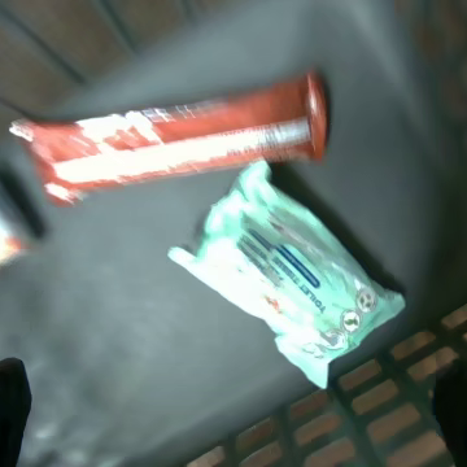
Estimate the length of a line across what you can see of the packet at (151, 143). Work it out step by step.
Actual size ~ 17.7 cm
Endpoints: (35, 163), (326, 115)
Size in the image = sqrt((326 - 35)**2 + (163 - 115)**2) = 295 px
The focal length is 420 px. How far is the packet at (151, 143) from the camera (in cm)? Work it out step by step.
Distance from the camera = focal length * actual size / size in the image = 420 * 17.7 / 295 = 25.2 cm
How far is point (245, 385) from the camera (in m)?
0.273
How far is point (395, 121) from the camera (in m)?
0.267
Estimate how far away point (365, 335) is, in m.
0.238
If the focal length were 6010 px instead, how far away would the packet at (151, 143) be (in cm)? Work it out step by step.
Distance from the camera = focal length * actual size / size in the image = 6010 * 17.7 / 295 = 360.6 cm
